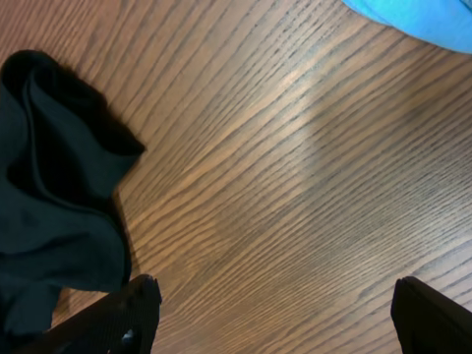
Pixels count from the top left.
To bring the tool in line with the gathered black fabric near (45, 242), nudge it left.
Along where the gripper points, the separation between its tips and the gathered black fabric near (45, 242) is 168 mm.
